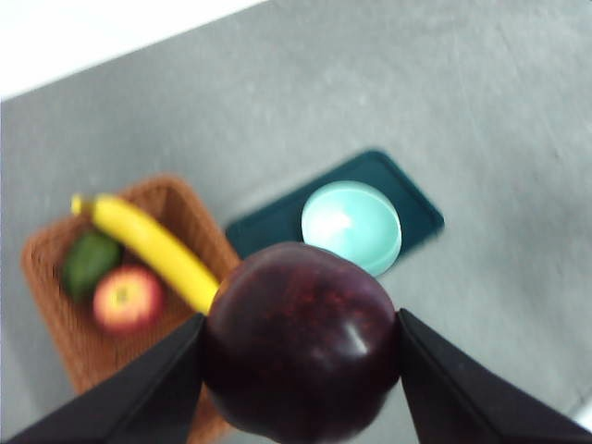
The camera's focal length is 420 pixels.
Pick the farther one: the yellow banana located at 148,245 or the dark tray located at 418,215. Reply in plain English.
Of the yellow banana located at 148,245 and the dark tray located at 418,215, the one with the larger depth is the dark tray.

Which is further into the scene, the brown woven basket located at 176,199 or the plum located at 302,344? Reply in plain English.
Seen from the camera, of the brown woven basket located at 176,199 and the plum located at 302,344 the further one is the brown woven basket.

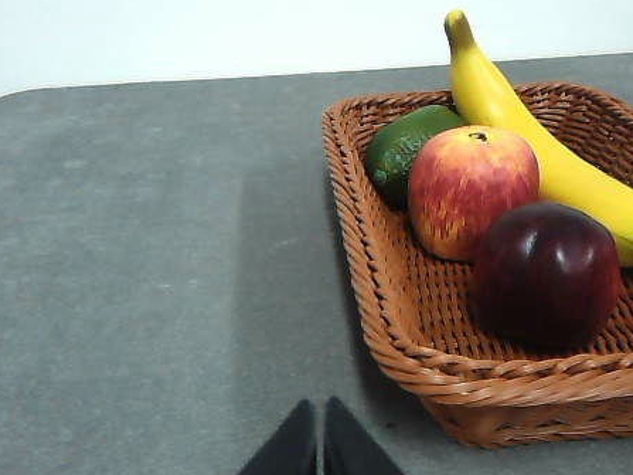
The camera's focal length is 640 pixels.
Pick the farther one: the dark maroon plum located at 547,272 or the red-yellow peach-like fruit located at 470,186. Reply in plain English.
Of the dark maroon plum located at 547,272 and the red-yellow peach-like fruit located at 470,186, the one with the larger depth is the red-yellow peach-like fruit.

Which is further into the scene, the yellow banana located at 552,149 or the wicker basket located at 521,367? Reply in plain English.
Seen from the camera, of the yellow banana located at 552,149 and the wicker basket located at 521,367 the further one is the yellow banana.

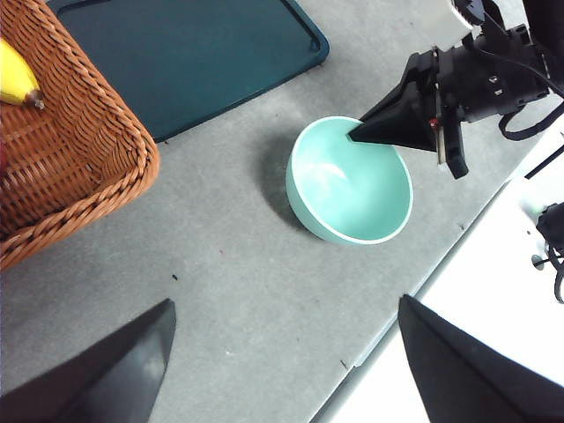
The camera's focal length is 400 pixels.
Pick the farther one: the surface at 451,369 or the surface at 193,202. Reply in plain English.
Of the surface at 451,369 and the surface at 193,202, the one with the larger depth is the surface at 193,202.

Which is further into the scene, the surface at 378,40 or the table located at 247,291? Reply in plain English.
Seen from the camera, of the surface at 378,40 and the table located at 247,291 the further one is the surface at 378,40.

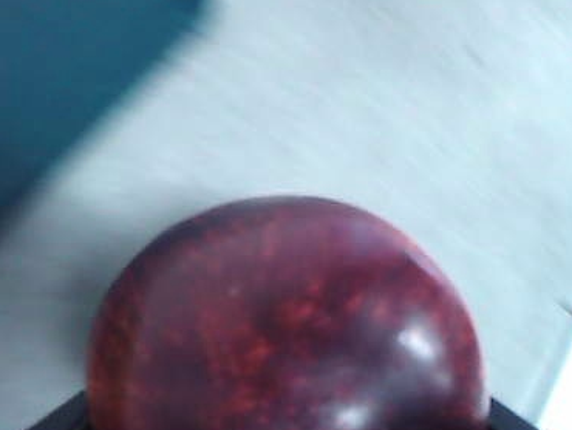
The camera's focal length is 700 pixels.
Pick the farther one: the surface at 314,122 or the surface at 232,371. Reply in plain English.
Of the surface at 314,122 and the surface at 232,371, the one with the larger depth is the surface at 314,122.

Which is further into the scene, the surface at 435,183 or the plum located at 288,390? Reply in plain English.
Seen from the camera, of the surface at 435,183 and the plum located at 288,390 the further one is the surface at 435,183.

